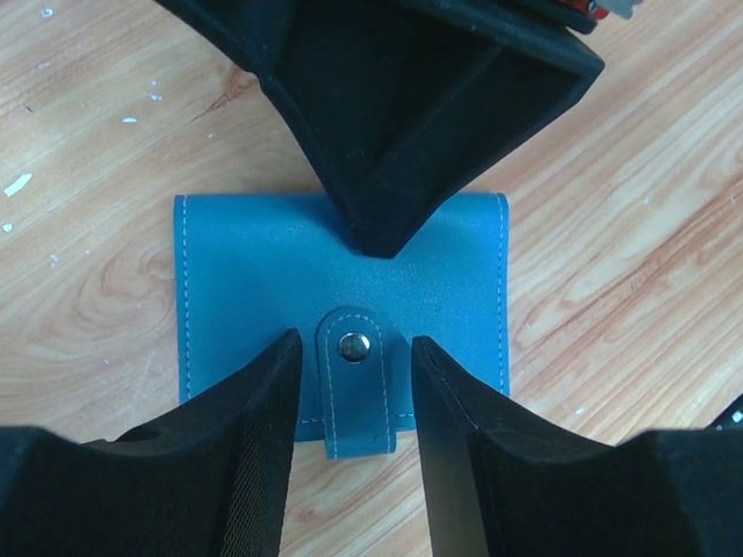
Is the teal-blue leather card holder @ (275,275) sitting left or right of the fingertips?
Aligning the TCP with the teal-blue leather card holder @ (275,275) requires a shift to the left.
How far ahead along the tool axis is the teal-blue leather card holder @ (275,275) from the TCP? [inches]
The axial distance from the jaws to the teal-blue leather card holder @ (275,275) is 0.5 inches.
